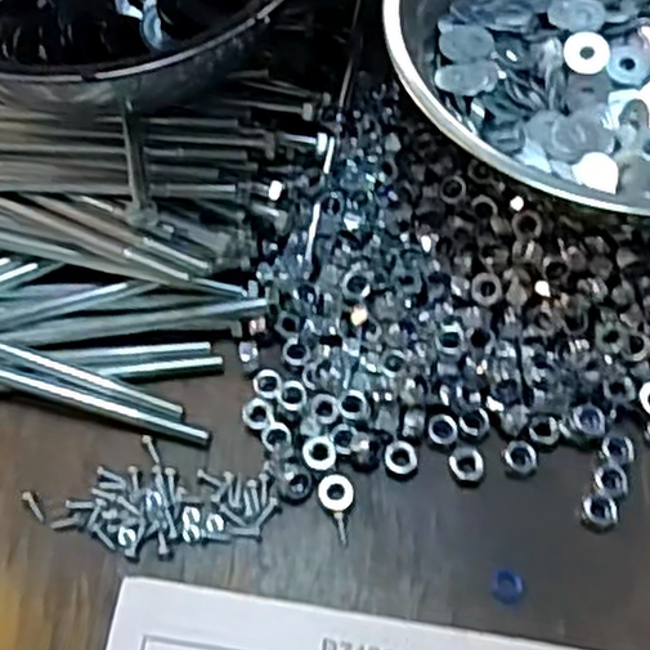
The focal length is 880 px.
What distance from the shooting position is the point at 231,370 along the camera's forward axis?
0.466m

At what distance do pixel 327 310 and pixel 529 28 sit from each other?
0.618ft

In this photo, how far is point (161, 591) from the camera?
16.23 inches

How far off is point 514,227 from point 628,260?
59mm

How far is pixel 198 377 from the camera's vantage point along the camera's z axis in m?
0.466

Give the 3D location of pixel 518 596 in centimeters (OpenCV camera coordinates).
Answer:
(8.8, 12.4, 41.9)

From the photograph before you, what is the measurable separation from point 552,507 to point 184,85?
0.923ft

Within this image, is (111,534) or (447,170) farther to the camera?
(447,170)

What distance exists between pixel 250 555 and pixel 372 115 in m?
0.249

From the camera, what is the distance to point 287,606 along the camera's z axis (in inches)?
16.17

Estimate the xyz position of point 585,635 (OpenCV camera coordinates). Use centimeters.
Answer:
(11.7, 13.9, 41.3)

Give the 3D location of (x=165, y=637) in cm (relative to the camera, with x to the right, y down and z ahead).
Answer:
(-7.2, 13.9, 40.5)

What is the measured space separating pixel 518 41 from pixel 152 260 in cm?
22.6

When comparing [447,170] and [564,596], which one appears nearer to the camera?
[564,596]

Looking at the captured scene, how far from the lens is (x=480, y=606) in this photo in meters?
0.417

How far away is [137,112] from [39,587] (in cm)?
23.8

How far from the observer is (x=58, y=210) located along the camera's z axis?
0.455 m

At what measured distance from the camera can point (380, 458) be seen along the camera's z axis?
1.446ft

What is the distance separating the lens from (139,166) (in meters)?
0.449

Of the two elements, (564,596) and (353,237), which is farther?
(353,237)

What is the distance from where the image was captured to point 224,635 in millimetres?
405
